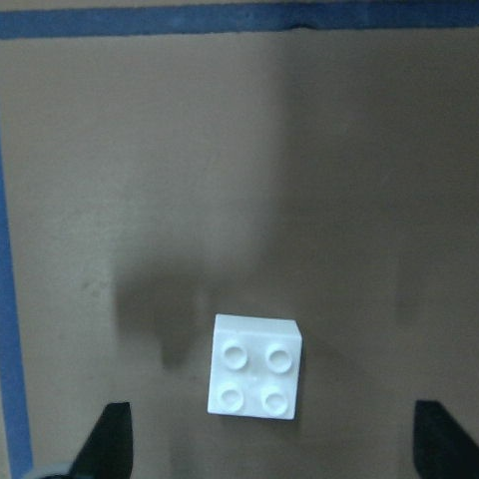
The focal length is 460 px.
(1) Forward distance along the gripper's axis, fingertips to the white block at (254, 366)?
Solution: 0.8 cm
